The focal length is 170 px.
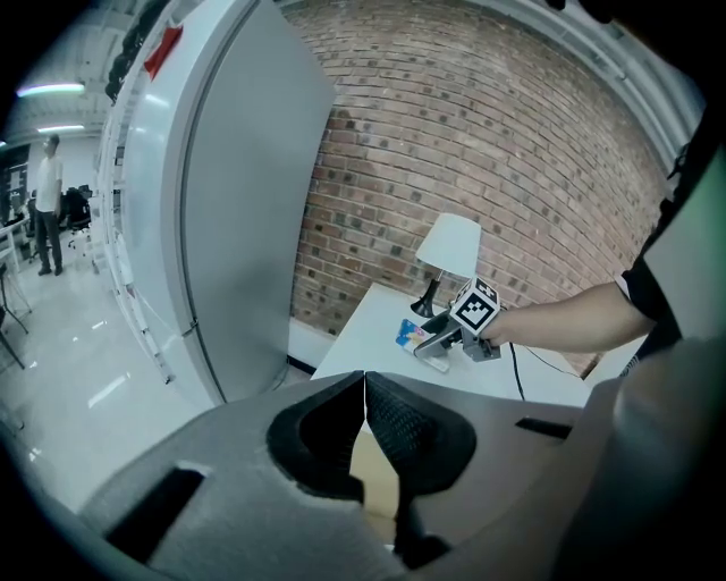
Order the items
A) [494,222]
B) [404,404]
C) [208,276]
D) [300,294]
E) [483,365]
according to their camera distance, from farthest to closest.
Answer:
[300,294] > [494,222] > [483,365] > [208,276] > [404,404]

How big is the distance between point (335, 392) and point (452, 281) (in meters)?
0.756

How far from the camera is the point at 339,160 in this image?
2.081 ft

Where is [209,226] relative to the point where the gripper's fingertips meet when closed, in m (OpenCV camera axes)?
(-0.354, -0.191, 0.197)

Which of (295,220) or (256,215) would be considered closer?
(256,215)

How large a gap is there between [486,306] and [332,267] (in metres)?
0.666

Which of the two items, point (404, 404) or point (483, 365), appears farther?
point (483, 365)

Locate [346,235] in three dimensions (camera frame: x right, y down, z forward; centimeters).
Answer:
(-5.9, -22.7, 74.3)

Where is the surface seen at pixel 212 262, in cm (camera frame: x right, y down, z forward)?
(-36.9, -5.9, 35.1)

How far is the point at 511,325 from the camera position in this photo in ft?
0.825

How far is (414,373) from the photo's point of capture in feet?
1.157

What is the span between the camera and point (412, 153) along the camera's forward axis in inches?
22.16

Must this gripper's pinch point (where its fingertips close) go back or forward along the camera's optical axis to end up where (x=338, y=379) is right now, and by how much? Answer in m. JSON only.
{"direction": "back", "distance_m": 0.024}

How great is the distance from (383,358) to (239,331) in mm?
510

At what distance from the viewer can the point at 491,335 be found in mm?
270

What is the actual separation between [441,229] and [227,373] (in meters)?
0.900

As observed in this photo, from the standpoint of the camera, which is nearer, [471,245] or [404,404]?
[404,404]

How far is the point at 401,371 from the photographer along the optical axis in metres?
0.351

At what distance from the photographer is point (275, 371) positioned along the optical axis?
0.913 metres

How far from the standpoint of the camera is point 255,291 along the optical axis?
56.0 cm

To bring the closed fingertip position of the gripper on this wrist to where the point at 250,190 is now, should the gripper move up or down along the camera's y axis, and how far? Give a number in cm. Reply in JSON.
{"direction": "up", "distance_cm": 31.2}

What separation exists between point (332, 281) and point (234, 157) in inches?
25.07

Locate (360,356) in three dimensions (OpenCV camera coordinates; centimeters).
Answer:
(0.1, 15.6, 36.1)

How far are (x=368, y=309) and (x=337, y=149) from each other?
2.227 ft

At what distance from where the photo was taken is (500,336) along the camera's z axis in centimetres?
26.8

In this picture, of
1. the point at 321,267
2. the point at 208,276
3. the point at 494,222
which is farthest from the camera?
the point at 321,267

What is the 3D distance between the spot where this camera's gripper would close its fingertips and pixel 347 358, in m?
0.261
